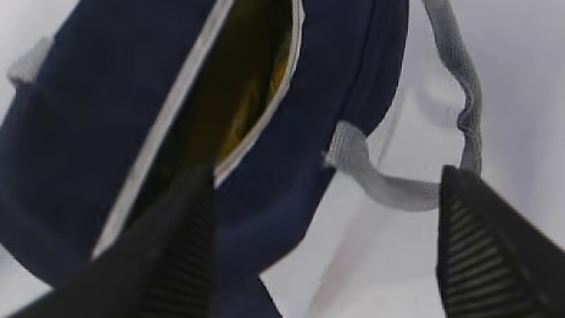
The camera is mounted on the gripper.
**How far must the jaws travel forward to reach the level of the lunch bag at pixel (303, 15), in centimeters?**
About 14.4 centimeters.

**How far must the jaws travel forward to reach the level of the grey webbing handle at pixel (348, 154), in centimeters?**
About 9.8 centimeters.

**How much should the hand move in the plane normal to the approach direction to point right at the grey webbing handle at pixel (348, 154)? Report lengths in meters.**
0.012 meters right; 0.047 meters down.

